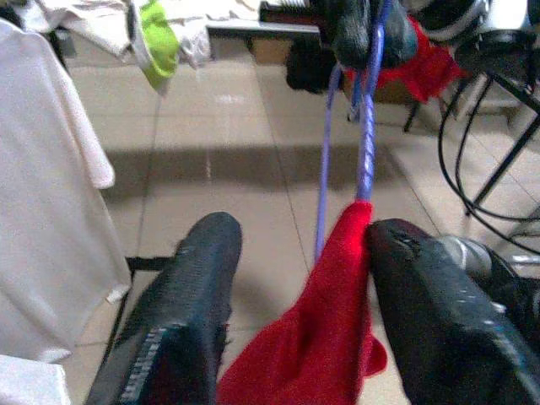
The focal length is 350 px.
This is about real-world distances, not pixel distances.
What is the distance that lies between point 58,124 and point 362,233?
62.1cm

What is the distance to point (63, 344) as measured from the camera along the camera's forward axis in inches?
33.55

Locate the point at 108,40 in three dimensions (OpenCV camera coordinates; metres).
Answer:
(-0.320, -0.311, 0.655)

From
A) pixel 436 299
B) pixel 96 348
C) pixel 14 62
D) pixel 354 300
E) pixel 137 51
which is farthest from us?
pixel 96 348

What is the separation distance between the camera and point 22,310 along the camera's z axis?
717mm

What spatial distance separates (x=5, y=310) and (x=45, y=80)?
0.482m

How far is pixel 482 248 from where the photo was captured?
1.621 feet

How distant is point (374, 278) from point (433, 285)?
0.026 m

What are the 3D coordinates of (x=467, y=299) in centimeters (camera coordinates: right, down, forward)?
(3.4, 1.7, 6.1)

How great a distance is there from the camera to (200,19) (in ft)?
2.252

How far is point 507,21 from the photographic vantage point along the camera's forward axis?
11.01 inches

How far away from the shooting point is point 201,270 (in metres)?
0.070

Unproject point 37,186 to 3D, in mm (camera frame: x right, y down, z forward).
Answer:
(-420, -29, 602)

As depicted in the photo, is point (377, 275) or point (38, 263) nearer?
point (377, 275)

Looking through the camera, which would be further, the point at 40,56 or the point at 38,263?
the point at 38,263

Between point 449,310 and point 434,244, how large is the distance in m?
0.021

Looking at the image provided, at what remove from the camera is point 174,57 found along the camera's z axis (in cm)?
70.8

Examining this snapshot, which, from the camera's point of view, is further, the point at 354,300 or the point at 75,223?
the point at 75,223

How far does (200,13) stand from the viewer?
68.3 cm

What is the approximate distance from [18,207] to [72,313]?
378 mm

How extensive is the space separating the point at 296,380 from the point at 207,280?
3.5 centimetres

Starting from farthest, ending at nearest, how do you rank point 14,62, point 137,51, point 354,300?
point 137,51 > point 14,62 > point 354,300

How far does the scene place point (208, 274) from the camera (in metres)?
0.069
